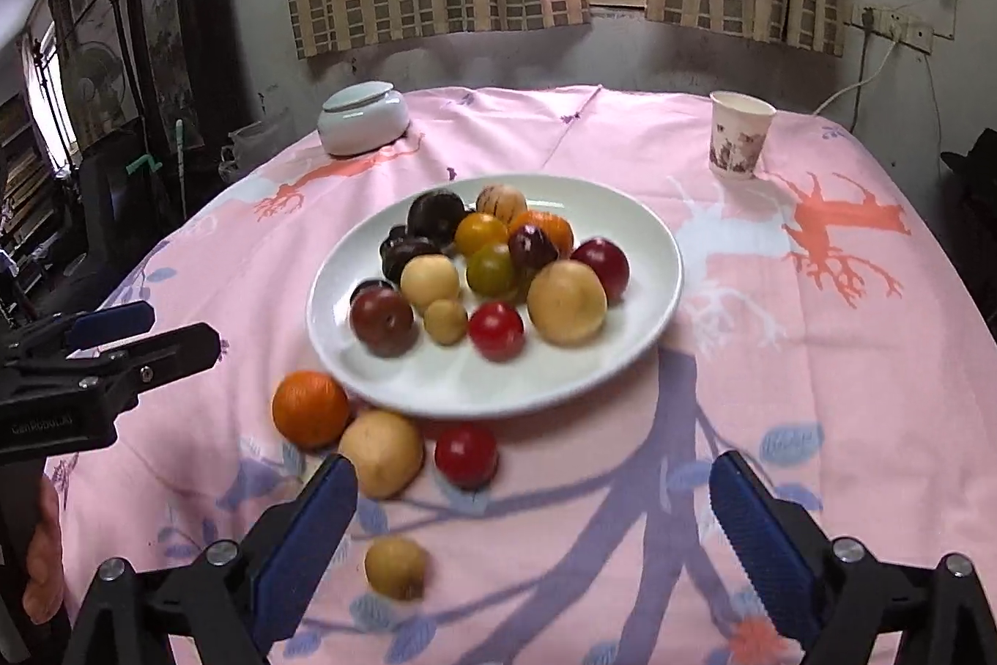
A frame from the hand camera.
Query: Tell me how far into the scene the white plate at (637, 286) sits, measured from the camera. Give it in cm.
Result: 29.7 cm.
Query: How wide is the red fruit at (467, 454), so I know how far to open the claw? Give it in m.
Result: Somewhere near 0.031 m.
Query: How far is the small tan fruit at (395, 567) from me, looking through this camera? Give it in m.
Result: About 0.166 m from the camera.
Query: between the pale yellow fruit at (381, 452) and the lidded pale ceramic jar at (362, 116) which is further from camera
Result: The lidded pale ceramic jar is the farther one.
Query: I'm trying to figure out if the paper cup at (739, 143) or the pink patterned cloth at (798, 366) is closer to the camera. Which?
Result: That's the pink patterned cloth.
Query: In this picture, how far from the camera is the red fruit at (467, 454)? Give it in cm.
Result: The red fruit at (467, 454) sits about 20.3 cm away.
